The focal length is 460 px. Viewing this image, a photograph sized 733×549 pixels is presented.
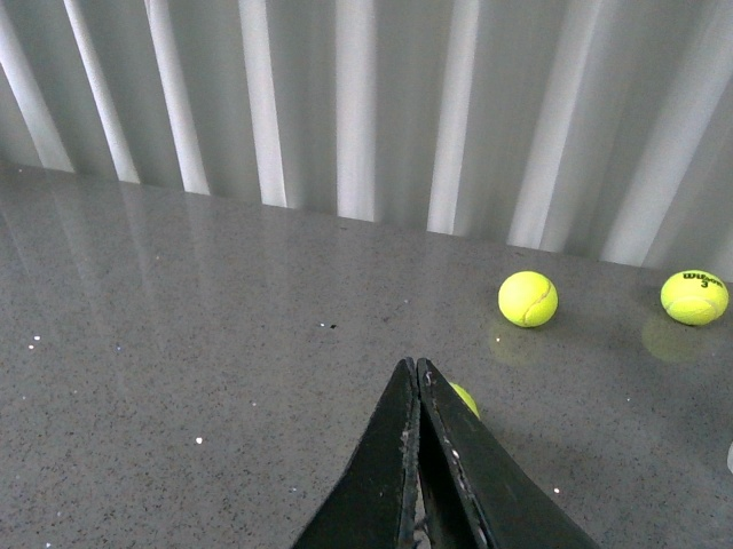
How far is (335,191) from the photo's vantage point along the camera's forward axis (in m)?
0.76

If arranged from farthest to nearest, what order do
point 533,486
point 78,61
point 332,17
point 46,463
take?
1. point 78,61
2. point 332,17
3. point 46,463
4. point 533,486

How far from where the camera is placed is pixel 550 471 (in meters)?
0.39

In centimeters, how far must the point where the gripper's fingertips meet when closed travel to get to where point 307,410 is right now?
34.7

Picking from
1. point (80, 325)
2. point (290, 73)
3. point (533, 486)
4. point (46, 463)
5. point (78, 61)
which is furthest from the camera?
point (78, 61)

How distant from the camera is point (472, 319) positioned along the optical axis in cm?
55.5

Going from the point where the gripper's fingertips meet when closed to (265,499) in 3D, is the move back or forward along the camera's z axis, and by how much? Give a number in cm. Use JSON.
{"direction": "forward", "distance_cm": 25.1}

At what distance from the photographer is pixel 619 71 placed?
21.76 inches

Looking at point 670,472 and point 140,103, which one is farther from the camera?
point 140,103

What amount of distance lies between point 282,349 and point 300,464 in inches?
5.72

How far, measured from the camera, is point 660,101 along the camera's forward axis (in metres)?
0.56

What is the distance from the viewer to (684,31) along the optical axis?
0.52 meters

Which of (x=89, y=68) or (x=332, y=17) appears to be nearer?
(x=332, y=17)

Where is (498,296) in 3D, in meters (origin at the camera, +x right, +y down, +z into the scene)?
(0.160, 0.019, 0.551)

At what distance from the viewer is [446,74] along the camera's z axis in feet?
2.00

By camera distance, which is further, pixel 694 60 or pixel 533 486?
pixel 694 60

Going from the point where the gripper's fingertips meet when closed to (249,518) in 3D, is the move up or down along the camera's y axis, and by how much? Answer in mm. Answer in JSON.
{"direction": "down", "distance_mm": 156}

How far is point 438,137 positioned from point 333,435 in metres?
0.45

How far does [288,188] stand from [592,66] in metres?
0.48

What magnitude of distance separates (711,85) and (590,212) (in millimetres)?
199

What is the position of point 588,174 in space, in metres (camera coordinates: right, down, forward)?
(0.308, -0.149, 0.630)

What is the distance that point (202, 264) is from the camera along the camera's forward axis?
24.86 inches

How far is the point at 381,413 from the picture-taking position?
7.9 cm

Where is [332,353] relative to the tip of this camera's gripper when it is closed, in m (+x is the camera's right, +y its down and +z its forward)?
(-0.045, 0.057, 0.392)

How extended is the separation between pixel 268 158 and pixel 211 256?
8.23 inches

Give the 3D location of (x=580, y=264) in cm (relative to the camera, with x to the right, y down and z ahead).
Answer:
(32.2, -2.5, 68.5)

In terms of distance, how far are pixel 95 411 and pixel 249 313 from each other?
18.7cm
